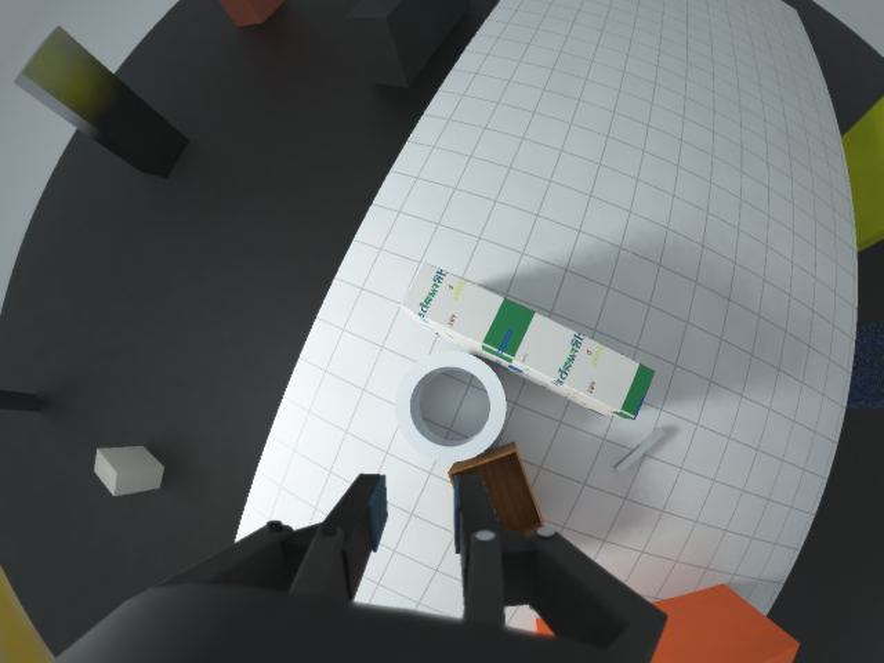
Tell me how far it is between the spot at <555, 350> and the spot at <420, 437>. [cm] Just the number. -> 15.2
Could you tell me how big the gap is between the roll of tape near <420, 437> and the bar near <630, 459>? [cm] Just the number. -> 13.3
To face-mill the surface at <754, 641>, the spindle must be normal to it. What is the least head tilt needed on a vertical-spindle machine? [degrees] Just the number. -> 90
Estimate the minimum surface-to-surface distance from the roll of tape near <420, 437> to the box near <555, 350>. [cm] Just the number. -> 0.6
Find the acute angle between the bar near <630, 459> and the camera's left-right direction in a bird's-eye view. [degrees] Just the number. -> 37
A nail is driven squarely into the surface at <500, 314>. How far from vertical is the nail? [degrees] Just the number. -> 0
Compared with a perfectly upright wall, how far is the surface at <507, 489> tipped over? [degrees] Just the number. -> 90
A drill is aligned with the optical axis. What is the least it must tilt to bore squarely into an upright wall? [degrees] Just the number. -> 77
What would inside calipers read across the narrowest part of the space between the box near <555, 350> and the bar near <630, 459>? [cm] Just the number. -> 5.6
